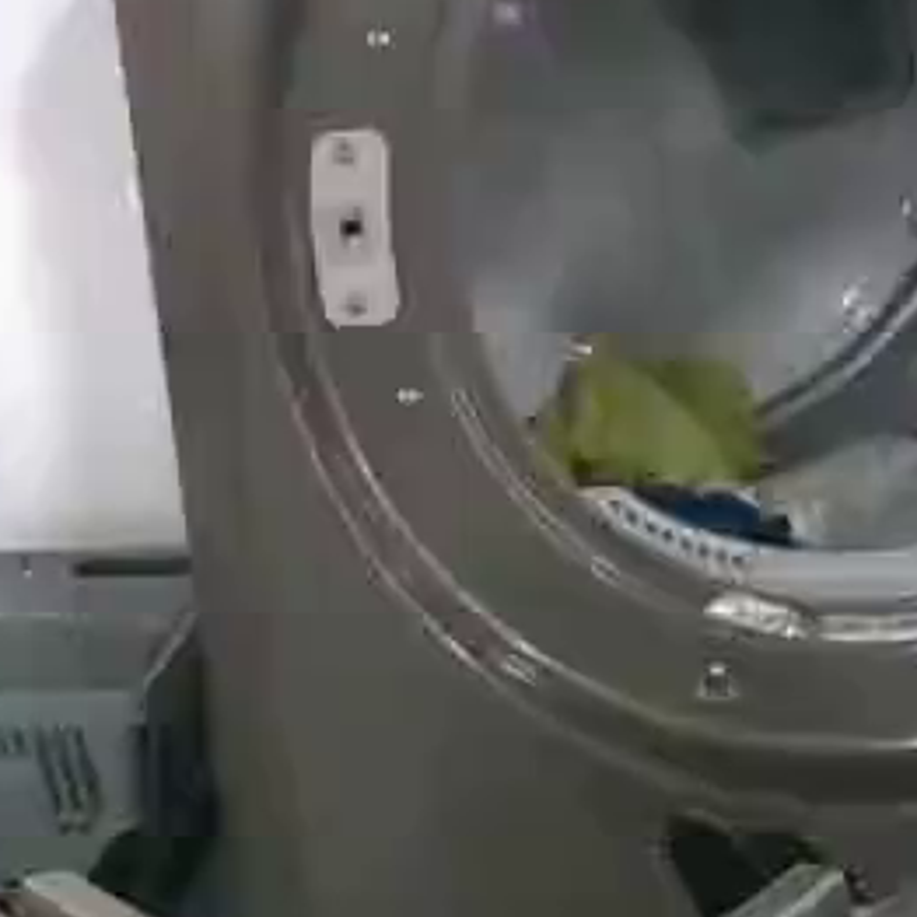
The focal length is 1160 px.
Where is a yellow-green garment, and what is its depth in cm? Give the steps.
Position in the image: (645, 421)
Opposite edges: (544, 414), (757, 422)
Apparent size = √((757 - 544)² + (422 - 414)²) = 213 px
Physical size ≈ 2.1 cm
Depth = focal length × physical size / apparent size = 1160 × 2.1 / 213 = 11.4 cm
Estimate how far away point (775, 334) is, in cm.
12.0
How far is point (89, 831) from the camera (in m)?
0.092
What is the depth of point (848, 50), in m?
0.112
